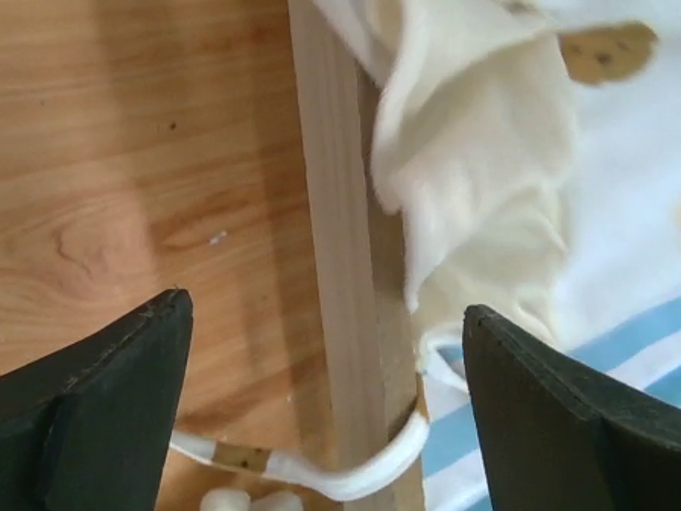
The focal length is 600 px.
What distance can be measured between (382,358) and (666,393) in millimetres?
223

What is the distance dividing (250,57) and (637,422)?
24.8cm

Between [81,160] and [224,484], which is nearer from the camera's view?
[81,160]

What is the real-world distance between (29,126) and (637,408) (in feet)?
0.769

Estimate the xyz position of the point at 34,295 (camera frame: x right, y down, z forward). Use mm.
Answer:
(-127, 17, 243)

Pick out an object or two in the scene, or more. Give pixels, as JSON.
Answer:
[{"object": "wooden side rail", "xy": [341, 244]}, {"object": "white tie", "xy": [347, 473]}]

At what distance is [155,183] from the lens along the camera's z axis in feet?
0.867

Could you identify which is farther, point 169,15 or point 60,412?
point 169,15

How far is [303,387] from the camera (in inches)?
12.86

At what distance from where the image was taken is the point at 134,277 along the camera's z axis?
26.6cm

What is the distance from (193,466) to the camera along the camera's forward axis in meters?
0.296

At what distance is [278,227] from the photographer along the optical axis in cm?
30.3

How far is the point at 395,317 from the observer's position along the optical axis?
197 mm

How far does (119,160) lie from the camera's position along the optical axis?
0.832 ft

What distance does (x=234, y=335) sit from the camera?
0.298m

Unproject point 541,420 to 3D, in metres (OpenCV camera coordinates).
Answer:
(0.031, 0.026, 0.094)

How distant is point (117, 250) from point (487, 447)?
191 mm

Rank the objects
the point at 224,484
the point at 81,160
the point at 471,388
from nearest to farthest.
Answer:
the point at 471,388 < the point at 81,160 < the point at 224,484
